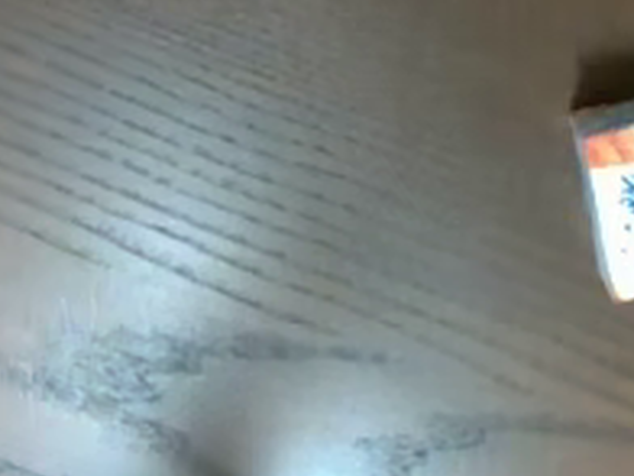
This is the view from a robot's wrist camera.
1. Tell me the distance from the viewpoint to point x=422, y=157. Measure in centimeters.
31.2
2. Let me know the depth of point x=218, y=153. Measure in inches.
12.5
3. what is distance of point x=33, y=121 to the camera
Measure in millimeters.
317
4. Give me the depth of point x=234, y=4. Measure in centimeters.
30.2
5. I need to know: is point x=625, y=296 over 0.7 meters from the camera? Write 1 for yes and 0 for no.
0
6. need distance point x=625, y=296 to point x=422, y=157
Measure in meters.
0.073
